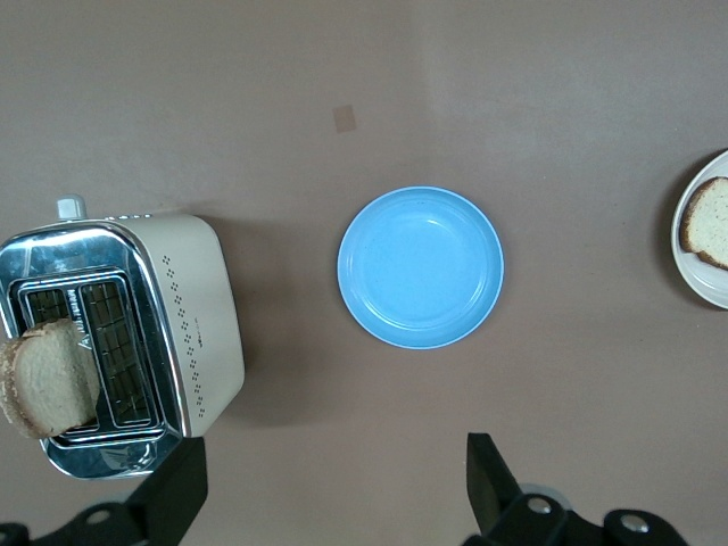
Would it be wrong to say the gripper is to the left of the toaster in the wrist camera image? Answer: yes
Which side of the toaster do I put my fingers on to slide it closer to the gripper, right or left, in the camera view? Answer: left
